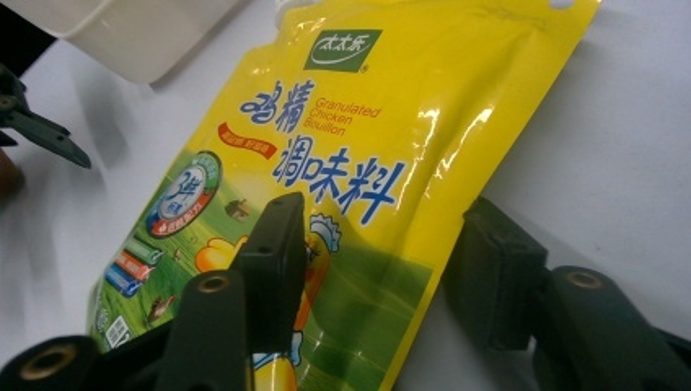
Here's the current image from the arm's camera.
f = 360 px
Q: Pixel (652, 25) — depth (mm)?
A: 112 mm.
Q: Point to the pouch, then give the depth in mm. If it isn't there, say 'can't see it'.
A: (343, 163), 100 mm
